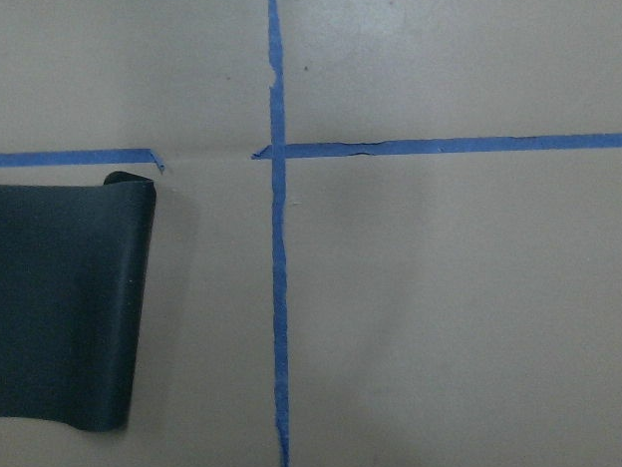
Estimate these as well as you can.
1. The spot at (1, 10) — depth? In mm, please.
324 millimetres.
2. The spot at (207, 442) — depth? In mm, please.
329 millimetres.
3. The spot at (361, 315) — depth? In mm, please.
326 millimetres.
4. The spot at (576, 288) — depth? In mm, please.
325 millimetres.
5. The spot at (392, 352) — depth? In mm, please.
327 millimetres.
